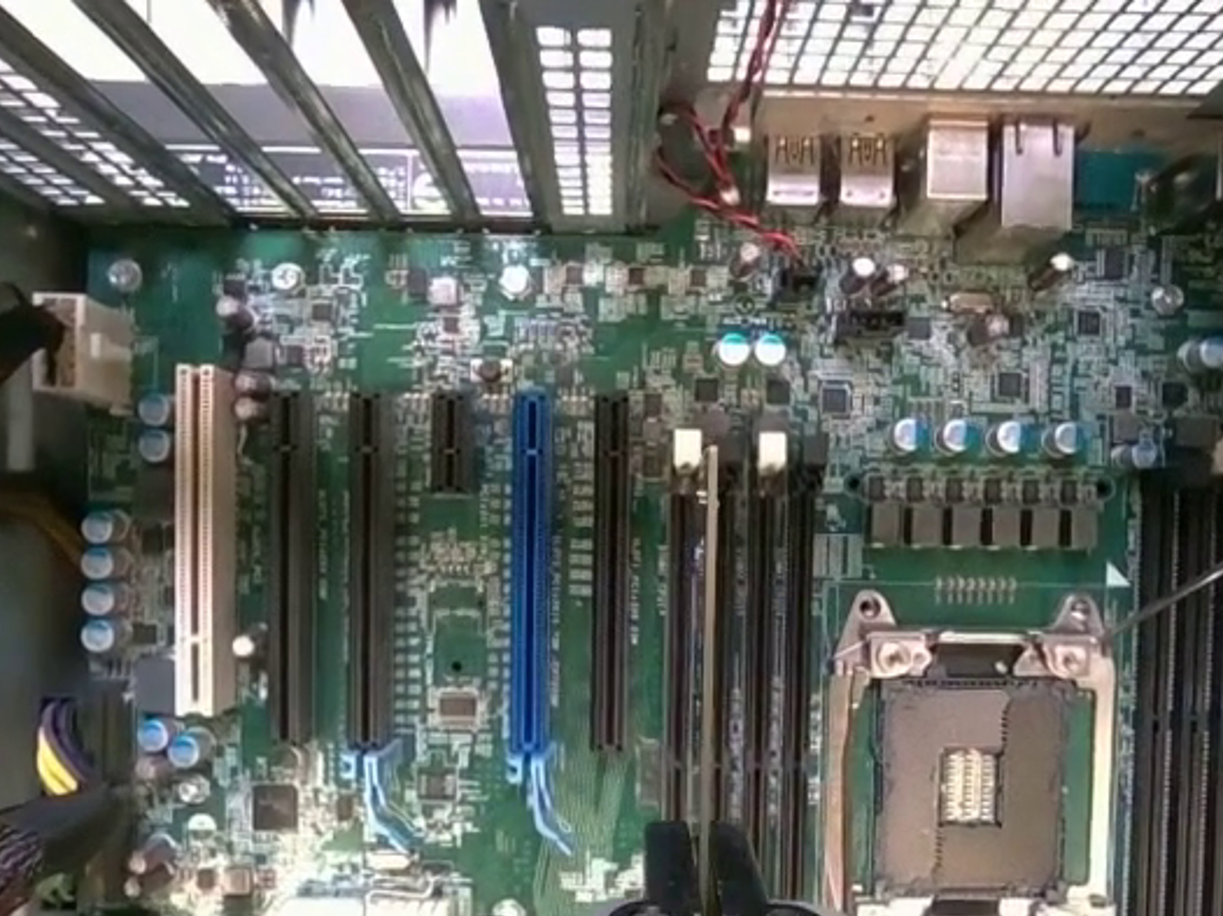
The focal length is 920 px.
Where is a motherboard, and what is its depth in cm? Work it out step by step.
Position in the image: (506, 553)
Edge pixels: (85, 642), (1138, 575)
Size in pixels = √((1138 - 85)² + (642 - 575)²) = 1055 px
Actual size ≈ 27.1 cm
Distance from the camera = focal length · actual size / size in pixels = 920 · 27.1 / 1055 = 23.6 cm
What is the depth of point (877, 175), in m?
0.220
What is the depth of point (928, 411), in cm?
23.8
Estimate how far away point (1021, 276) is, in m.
0.238
